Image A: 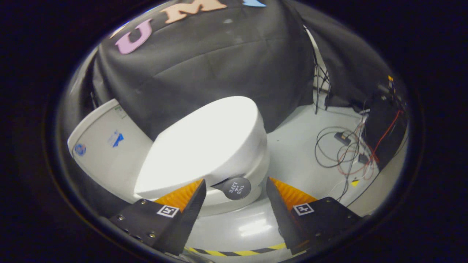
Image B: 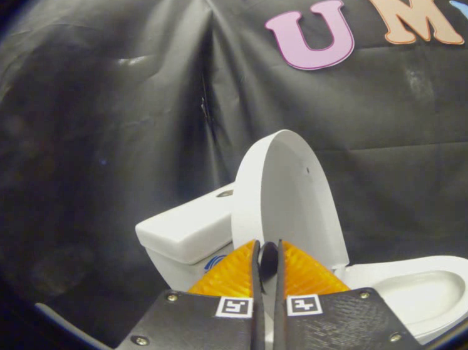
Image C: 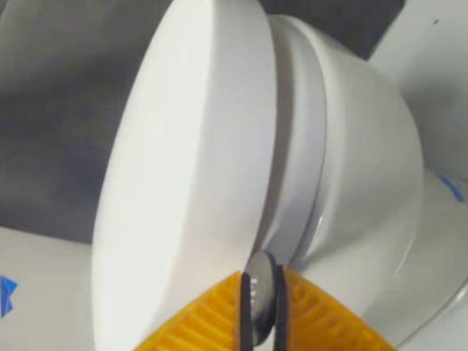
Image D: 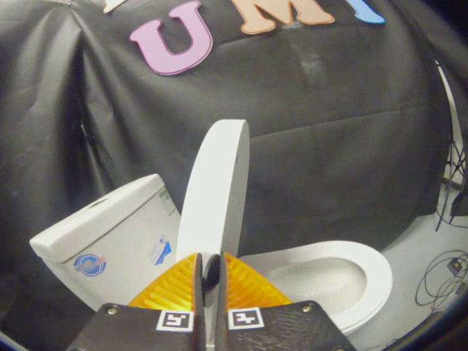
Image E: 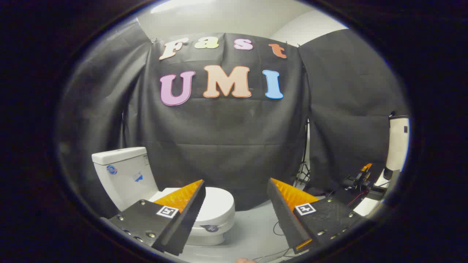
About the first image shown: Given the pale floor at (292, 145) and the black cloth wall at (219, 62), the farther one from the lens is the pale floor.
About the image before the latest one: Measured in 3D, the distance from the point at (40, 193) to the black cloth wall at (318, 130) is 32.7in.
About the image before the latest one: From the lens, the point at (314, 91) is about 18.6in away.
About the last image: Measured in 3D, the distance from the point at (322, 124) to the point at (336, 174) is 21.6in.
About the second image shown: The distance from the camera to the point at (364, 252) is 23.3in.
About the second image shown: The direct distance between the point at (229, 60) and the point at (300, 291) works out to 34.7in.
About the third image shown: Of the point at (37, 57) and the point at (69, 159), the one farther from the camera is the point at (69, 159).
